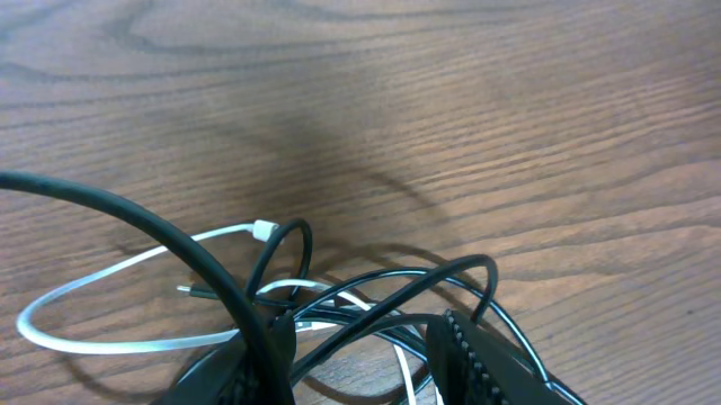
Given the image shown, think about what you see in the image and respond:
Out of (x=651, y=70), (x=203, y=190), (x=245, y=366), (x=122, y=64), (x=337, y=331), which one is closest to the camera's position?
(x=245, y=366)

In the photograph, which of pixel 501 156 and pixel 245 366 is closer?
pixel 245 366

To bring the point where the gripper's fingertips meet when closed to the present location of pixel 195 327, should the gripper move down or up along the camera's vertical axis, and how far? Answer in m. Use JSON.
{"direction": "down", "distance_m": 0.032}

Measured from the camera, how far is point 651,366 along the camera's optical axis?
20.2cm

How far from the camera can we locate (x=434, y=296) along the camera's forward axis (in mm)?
204

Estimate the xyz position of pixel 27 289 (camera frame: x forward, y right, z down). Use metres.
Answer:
(0.190, -0.176, 0.046)

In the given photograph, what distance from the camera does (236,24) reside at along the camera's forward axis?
24.9 cm

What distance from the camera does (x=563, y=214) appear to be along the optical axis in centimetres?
22.5

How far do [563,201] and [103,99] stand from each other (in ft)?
0.96

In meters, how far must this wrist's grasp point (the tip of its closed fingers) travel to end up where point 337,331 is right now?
0.10

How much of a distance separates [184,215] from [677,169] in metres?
0.31

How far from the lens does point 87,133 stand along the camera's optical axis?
0.716 feet

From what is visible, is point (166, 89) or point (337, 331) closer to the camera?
point (337, 331)

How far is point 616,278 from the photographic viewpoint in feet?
0.71

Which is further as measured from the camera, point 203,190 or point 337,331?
point 203,190

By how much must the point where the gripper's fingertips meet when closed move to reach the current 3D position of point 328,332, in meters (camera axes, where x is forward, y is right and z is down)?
(0.100, -0.018, 0.035)

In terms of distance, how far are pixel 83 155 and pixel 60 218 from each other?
0.127 ft

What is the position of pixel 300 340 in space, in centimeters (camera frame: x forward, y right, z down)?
(19.2, -3.3, 7.2)

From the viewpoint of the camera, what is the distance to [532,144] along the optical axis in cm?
23.8

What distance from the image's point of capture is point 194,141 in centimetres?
22.2

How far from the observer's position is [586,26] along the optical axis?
10.67 inches

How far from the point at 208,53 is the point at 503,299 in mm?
240

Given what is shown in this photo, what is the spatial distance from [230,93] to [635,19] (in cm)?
30.5

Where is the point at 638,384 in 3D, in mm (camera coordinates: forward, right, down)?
(199, 151, 100)

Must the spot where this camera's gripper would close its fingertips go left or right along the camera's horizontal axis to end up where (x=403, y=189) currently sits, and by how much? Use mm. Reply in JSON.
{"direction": "right", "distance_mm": 26}

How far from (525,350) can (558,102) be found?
16.4 centimetres

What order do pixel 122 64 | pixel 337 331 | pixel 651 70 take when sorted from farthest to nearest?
1. pixel 651 70
2. pixel 122 64
3. pixel 337 331
